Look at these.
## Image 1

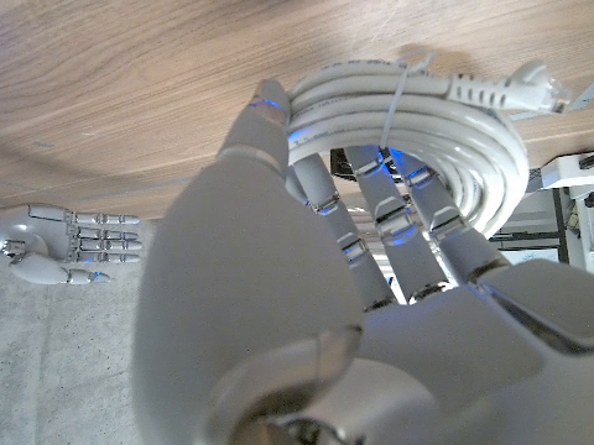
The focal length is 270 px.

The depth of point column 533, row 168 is 593 millimeters.
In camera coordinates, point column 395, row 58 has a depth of 280 millimeters.
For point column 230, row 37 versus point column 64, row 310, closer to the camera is point column 230, row 37.
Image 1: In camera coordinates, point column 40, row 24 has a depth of 248 millimeters.
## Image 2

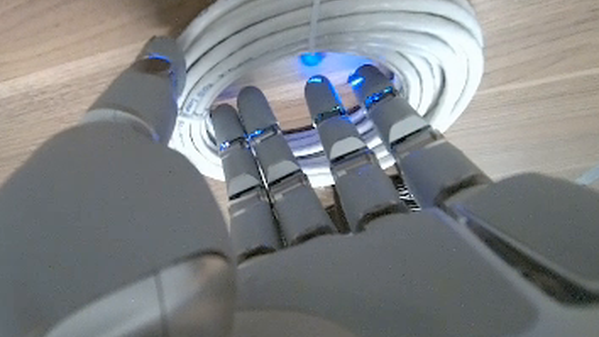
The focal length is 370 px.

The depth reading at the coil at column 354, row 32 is 141 millimeters.
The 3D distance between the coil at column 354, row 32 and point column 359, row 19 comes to 5 millimeters.
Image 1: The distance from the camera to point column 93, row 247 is 502 millimeters.
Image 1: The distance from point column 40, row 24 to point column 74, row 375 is 1003 millimeters.
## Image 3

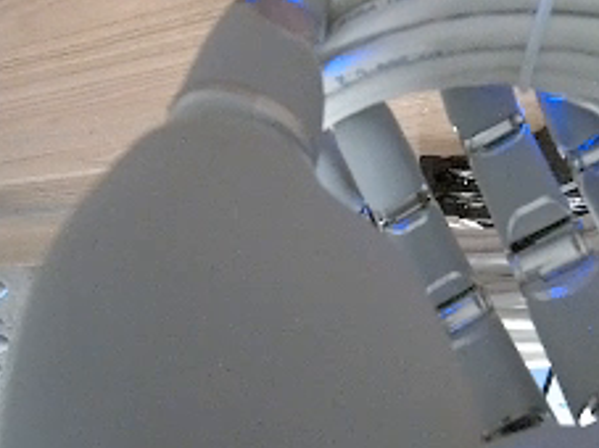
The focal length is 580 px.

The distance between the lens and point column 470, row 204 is 449 millimeters.
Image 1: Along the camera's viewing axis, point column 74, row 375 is 887 millimeters out.
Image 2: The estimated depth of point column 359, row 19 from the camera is 138 millimeters.
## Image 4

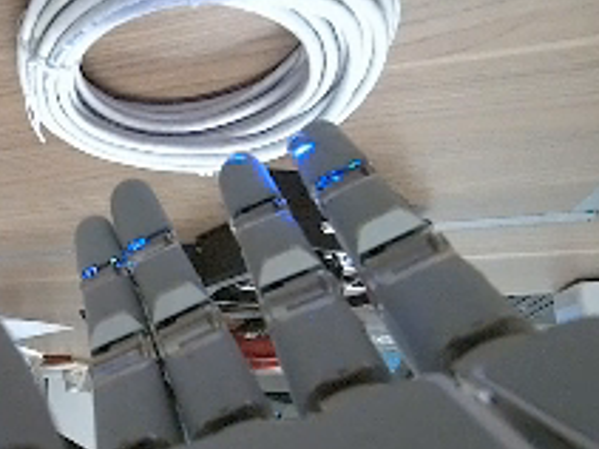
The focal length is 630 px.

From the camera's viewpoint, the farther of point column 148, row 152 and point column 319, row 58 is point column 148, row 152.
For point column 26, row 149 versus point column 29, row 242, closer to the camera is point column 26, row 149.
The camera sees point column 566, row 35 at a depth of 328 millimeters.
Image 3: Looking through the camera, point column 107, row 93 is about 390 millimeters away.
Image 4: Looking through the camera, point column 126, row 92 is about 315 millimeters away.
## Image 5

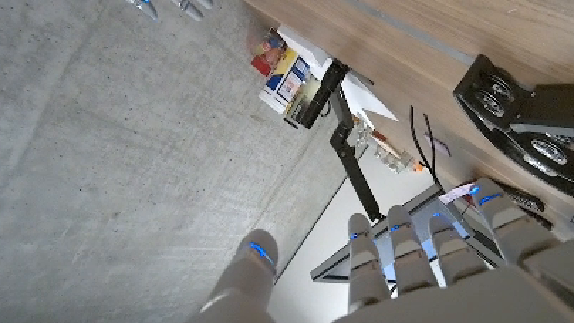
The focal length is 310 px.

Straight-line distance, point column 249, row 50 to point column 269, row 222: 1059 millimeters.
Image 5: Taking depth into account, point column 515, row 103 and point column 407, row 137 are 757 millimeters apart.
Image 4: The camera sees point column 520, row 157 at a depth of 449 millimeters.
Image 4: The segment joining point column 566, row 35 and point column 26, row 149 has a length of 270 millimeters.
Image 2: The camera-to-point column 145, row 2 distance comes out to 136 millimeters.
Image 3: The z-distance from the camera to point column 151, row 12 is 300 millimeters.
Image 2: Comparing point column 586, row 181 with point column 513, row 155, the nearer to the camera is point column 513, row 155.
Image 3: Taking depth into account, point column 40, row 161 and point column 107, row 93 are 162 millimeters apart.
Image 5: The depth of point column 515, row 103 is 327 millimeters.
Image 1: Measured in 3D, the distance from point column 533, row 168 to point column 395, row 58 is 534 millimeters.
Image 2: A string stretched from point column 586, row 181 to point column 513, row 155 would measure 136 millimeters.
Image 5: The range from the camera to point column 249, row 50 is 1330 millimeters.
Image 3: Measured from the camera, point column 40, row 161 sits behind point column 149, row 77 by 154 millimeters.
